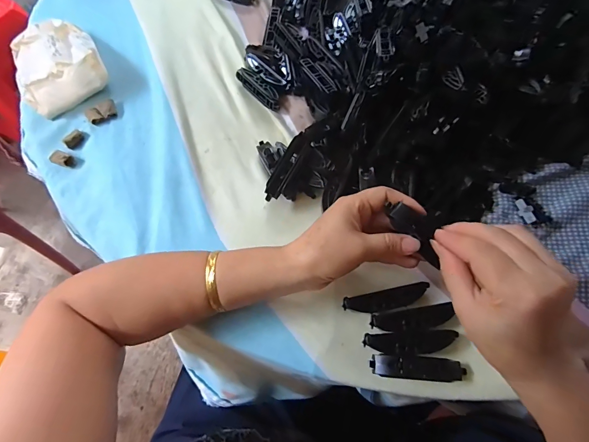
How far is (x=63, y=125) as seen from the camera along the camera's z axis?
0.44 m

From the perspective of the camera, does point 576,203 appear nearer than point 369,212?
No

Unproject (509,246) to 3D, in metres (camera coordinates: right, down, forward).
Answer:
(0.141, 0.017, 0.225)

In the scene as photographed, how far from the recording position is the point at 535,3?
355 millimetres

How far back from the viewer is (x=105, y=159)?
0.42m

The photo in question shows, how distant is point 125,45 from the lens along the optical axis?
0.50 m

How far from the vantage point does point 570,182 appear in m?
0.37

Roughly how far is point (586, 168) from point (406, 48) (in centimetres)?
23.7

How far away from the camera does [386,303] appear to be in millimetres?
314

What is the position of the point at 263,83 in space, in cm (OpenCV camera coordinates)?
(-3.9, -17.4, 43.0)

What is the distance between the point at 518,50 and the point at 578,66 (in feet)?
0.22

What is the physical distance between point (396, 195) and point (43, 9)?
0.65 metres

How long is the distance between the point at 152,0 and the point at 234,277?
51.0cm

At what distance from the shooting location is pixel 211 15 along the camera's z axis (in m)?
0.52

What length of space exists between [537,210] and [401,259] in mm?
167

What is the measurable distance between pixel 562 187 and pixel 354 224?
0.850ft

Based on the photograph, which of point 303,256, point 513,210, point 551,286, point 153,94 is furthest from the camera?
point 153,94

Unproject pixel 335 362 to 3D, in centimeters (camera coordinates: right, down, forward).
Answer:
(3.6, 12.7, 30.6)

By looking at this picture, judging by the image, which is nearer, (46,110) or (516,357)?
(516,357)

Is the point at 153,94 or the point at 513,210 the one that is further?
the point at 153,94

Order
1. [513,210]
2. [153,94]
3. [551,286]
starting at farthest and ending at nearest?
1. [153,94]
2. [513,210]
3. [551,286]

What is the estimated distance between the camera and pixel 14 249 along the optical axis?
137.0 cm

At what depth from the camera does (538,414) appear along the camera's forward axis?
23.7 centimetres
